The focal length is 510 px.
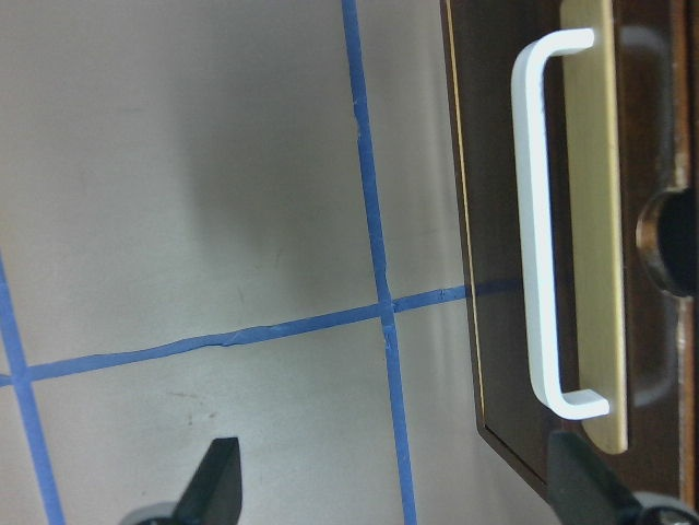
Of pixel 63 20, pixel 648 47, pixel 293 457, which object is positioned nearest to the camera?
pixel 648 47

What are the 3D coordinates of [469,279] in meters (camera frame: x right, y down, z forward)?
(0.086, 0.011, 0.374)

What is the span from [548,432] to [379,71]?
0.255m

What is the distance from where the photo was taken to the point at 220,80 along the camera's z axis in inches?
12.75

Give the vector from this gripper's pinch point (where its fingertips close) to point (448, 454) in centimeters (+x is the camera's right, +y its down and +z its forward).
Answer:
(6.3, 9.2, 23.9)

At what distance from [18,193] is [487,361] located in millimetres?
326

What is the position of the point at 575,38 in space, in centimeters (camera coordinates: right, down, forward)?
(8.9, -9.0, 20.3)

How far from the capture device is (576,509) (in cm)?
12.8

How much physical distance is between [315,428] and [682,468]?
0.238m

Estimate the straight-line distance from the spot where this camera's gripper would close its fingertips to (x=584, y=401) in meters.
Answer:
0.116

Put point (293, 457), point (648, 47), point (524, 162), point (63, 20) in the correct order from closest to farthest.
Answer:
point (648, 47) → point (524, 162) → point (63, 20) → point (293, 457)

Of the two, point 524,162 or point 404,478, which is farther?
point 404,478

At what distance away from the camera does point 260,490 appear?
1.208 ft

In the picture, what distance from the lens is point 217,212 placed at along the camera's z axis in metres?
0.335

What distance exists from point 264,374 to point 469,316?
158 mm

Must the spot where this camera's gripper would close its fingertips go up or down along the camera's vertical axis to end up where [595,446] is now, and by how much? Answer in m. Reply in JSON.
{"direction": "down", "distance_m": 0.030}

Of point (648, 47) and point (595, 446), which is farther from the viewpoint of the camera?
point (595, 446)

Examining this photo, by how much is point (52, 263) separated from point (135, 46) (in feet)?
0.472

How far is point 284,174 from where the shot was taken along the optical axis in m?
0.341

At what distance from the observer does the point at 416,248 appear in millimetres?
370

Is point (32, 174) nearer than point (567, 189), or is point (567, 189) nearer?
point (567, 189)

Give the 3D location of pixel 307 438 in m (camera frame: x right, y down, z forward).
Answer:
(-0.033, 0.127, 0.371)

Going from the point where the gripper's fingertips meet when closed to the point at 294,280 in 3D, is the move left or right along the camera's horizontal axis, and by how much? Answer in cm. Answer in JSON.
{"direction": "left", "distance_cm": 5.3}

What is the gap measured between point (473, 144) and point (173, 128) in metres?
0.194

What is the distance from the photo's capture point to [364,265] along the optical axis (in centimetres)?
36.3

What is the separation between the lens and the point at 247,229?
1.117ft

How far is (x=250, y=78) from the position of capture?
32.8 cm
